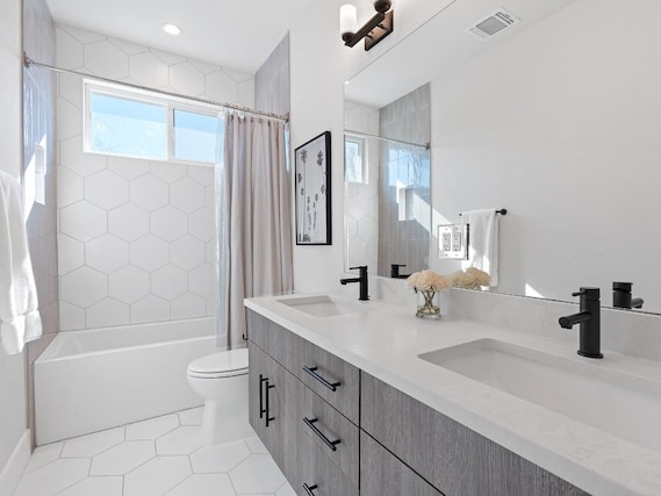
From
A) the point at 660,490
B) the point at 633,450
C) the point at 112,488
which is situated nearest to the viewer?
the point at 660,490

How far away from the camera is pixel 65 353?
2.29 meters

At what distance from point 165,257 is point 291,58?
74.7 inches

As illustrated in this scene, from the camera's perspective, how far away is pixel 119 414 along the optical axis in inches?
83.3

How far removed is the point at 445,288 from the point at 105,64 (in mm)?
3035

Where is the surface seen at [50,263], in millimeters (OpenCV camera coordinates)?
(-1898, 103, 2381)

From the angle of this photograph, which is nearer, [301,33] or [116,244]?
[301,33]

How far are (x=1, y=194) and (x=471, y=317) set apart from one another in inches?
66.8

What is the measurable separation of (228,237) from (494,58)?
6.03ft

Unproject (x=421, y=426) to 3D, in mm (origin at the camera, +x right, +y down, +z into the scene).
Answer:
(184, 362, 674)

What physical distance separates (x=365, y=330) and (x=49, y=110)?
8.70 feet

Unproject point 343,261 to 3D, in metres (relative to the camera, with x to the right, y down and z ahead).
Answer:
(0.08, 0.08, 1.95)

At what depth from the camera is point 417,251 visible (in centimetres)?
147

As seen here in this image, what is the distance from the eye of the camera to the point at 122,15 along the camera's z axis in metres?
2.41

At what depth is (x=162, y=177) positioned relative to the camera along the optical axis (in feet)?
9.58

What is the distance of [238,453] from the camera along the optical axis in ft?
6.01

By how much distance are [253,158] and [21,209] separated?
4.31 feet

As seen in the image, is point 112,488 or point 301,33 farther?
point 301,33

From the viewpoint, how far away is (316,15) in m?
2.13

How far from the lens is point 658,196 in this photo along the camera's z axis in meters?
0.74

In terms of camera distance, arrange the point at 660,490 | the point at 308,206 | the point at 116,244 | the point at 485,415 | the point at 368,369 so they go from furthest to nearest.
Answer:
the point at 116,244 → the point at 308,206 → the point at 368,369 → the point at 485,415 → the point at 660,490

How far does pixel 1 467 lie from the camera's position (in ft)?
4.87

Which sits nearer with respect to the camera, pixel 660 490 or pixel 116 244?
pixel 660 490
